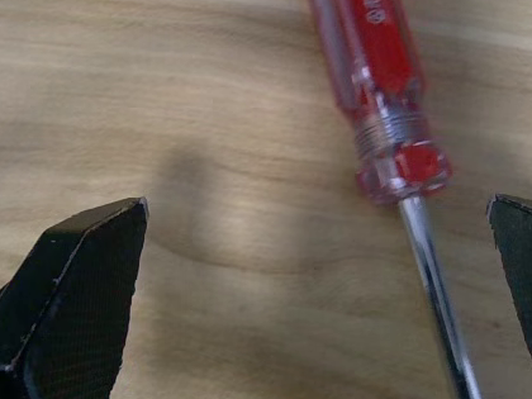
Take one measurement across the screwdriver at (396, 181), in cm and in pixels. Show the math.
Physical size ≈ 2.1 cm
Edge pixels: (363, 191), (448, 166)
Size in the image = √((448 - 363)² + (191 - 166)²) = 89 px
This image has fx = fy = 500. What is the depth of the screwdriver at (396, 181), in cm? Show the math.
Depth = focal length × physical size / size in the image = 500 × 2.1 / 89 = 11.8 cm
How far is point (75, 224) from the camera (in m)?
0.080
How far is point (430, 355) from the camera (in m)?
0.116
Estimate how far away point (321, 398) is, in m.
0.113
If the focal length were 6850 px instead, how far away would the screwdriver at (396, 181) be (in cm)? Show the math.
Depth = focal length × physical size / size in the image = 6850 × 2.1 / 89 = 161.6 cm
